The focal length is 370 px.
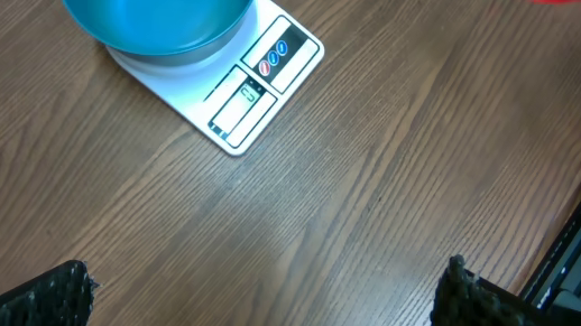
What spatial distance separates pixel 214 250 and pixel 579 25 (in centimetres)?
48.4

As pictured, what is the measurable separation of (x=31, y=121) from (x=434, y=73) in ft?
1.405

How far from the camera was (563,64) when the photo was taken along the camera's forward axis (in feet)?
1.399

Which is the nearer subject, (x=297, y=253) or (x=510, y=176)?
(x=297, y=253)

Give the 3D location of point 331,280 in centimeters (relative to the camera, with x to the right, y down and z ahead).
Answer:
(3.9, 11.4, 36.1)

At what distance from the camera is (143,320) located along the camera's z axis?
13.19 inches

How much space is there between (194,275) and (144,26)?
244 mm

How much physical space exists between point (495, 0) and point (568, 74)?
0.117 m

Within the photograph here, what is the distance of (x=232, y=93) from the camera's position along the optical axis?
35.8 centimetres

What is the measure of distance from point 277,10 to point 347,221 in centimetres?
22.9

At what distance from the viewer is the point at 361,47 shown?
40.4cm

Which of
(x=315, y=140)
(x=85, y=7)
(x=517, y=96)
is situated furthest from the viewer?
(x=517, y=96)

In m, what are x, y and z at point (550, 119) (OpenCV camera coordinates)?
(0.284, -0.048, 0.414)

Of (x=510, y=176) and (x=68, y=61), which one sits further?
(x=510, y=176)

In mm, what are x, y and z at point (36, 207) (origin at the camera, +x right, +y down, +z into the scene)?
(-248, 44, 339)

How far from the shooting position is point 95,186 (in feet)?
1.143

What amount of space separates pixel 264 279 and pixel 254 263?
0.018 m

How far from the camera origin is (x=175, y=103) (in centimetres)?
34.8

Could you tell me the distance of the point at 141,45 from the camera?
334 mm

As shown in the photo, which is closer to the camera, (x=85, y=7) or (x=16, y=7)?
(x=85, y=7)

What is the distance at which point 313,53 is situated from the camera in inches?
14.93

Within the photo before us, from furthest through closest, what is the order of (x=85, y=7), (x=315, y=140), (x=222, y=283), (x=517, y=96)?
(x=517, y=96)
(x=315, y=140)
(x=222, y=283)
(x=85, y=7)

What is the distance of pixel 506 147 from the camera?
1.322 feet
